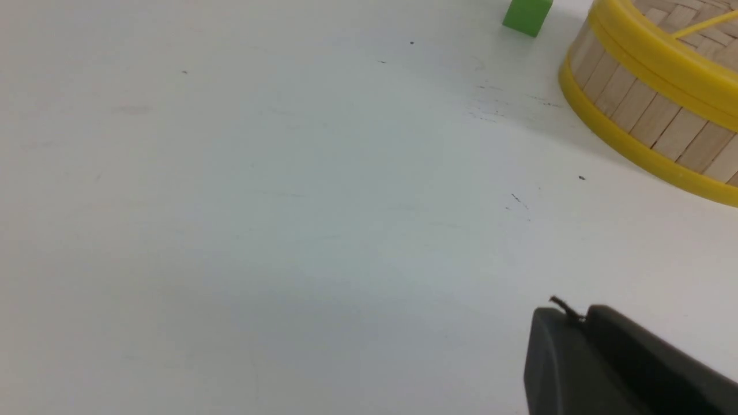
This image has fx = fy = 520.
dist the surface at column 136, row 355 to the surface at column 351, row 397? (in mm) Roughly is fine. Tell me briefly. Roughly 85mm.
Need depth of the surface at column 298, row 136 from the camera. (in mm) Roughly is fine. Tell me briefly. 318mm.
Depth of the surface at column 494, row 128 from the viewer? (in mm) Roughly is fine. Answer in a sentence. That's 373mm.
